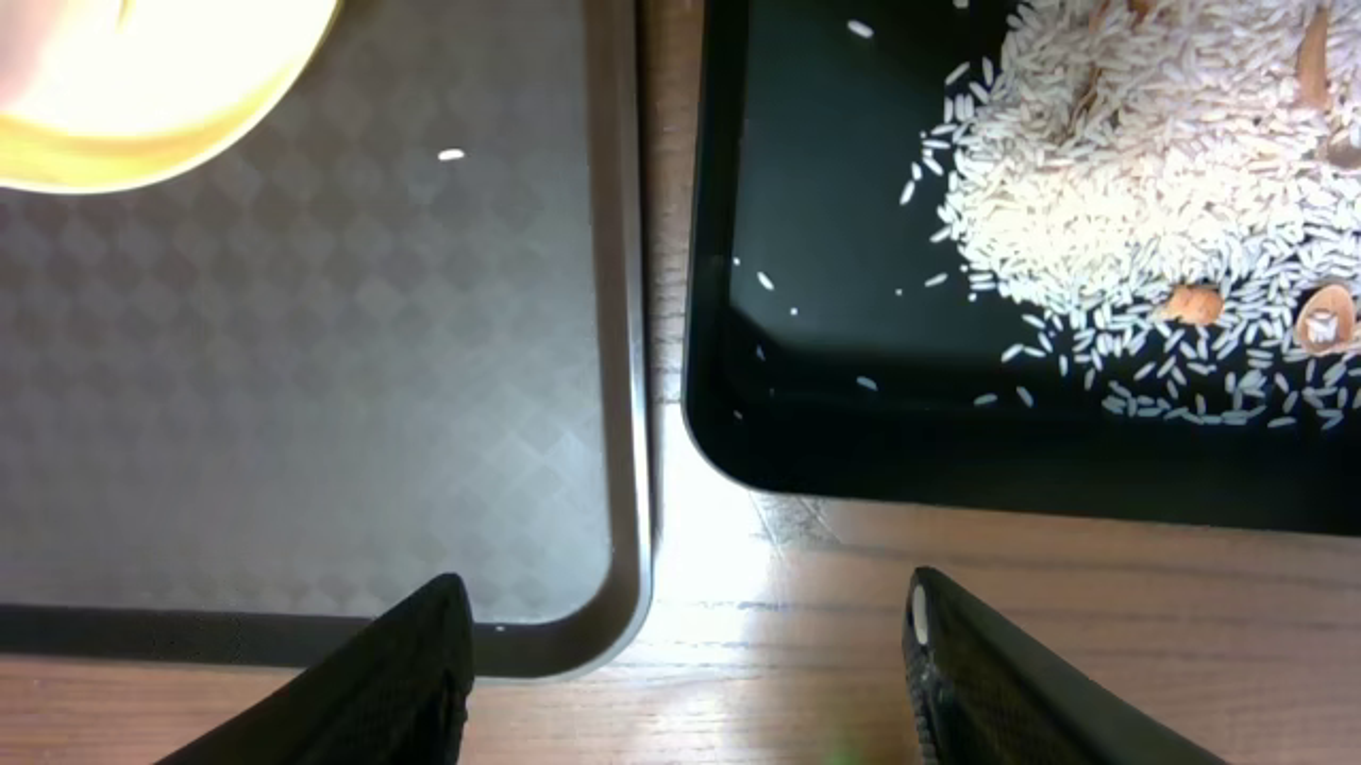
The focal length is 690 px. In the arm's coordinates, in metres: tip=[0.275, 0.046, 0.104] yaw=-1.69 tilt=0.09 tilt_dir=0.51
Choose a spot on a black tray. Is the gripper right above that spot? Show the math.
Black tray: at (824, 96)
Where the gripper would land: (693, 411)
Error right in the image: about 0.031 m
Error up in the image: about 0.072 m
Image right, in the arm's axes = (cos(yaw), sin(yaw)) = (cos(-1.69), sin(-1.69)) = (-0.119, -0.993)
Image up, in the arm's axes = (-sin(yaw), cos(yaw)) = (0.993, -0.119)
Move = error right * image right + error up * image up = 0.031 * (-0.119, -0.993) + 0.072 * (0.993, -0.119) = (0.068, -0.039) m
Goal = tip + move = (0.275, 0.046) + (0.068, -0.039) = (0.343, 0.007) m
Distance to move = sqrt(0.068^2 + (-0.039)^2) = 0.078 m
Lined up (within 0.02 m)? 0.078 >= 0.02, so no
